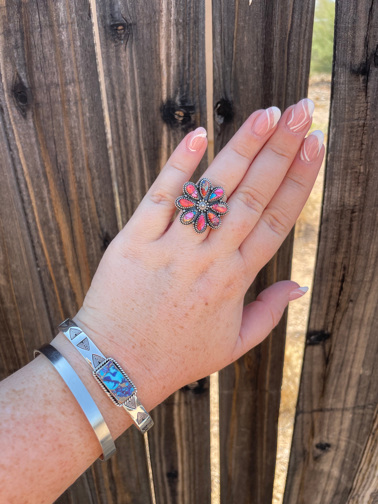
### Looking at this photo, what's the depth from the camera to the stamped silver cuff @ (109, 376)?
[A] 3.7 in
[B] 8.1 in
[B] 8.1 in

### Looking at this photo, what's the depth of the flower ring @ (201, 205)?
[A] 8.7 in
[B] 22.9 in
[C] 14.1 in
[A] 8.7 in

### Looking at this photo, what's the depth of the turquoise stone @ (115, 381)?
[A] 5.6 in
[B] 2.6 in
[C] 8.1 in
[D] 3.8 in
[C] 8.1 in

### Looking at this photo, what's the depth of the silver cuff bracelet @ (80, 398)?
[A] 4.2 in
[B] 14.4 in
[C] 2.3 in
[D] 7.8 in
[D] 7.8 in

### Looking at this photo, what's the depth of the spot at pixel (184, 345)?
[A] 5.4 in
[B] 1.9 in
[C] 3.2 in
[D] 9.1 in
[D] 9.1 in

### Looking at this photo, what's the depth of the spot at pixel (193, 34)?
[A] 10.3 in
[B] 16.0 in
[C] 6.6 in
[A] 10.3 in

